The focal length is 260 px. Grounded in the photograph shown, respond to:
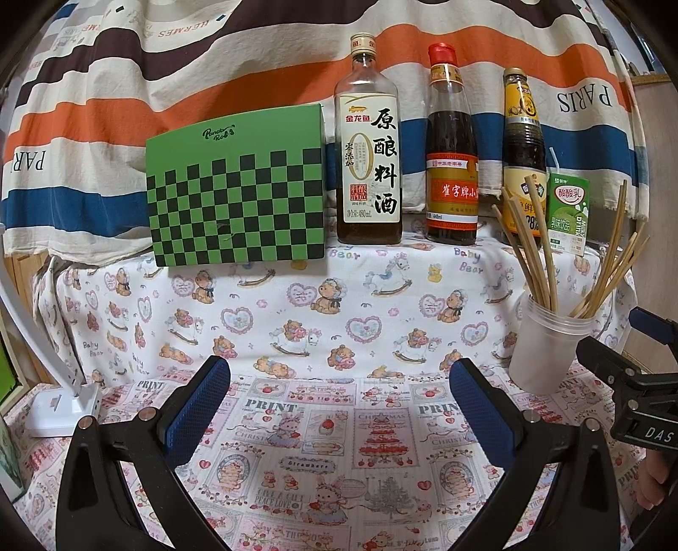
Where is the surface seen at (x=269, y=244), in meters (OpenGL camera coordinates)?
(-0.057, 0.032, -0.210)

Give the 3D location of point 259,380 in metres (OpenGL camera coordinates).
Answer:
(-0.089, -0.111, -0.273)

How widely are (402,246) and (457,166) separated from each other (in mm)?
107

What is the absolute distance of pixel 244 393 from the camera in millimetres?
248

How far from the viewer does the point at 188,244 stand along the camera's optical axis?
8.20 inches

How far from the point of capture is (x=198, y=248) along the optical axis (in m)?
0.210

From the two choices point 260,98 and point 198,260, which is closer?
point 198,260

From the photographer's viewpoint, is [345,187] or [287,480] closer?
[287,480]

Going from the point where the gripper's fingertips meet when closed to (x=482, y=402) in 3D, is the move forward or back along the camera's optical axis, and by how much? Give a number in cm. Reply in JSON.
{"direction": "back", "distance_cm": 5.7}

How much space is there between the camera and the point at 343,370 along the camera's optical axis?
277mm

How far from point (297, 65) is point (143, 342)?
1.329ft

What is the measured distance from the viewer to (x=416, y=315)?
257mm

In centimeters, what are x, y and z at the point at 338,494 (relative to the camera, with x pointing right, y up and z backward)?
(0.1, -15.1, -14.0)

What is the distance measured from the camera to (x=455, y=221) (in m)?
0.253

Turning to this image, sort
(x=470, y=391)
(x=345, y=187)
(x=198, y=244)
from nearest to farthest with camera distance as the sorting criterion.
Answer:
(x=470, y=391)
(x=198, y=244)
(x=345, y=187)

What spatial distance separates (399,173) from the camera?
241mm

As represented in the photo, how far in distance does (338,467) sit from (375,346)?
0.434 feet

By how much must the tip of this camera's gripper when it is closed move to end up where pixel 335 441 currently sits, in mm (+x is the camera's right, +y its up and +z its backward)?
(-2, -100, -63)

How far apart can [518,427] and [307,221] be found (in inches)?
7.59

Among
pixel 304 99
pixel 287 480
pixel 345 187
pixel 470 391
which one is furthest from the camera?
pixel 304 99

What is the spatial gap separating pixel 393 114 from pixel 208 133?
17.6 cm

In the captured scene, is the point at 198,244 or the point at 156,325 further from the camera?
the point at 156,325

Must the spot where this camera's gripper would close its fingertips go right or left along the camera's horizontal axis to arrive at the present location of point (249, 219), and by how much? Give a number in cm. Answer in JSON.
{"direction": "left", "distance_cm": 7.2}

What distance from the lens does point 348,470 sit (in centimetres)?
16.3

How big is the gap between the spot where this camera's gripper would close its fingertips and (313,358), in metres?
0.152

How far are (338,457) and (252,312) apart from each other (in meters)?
0.159

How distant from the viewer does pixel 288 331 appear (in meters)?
0.261
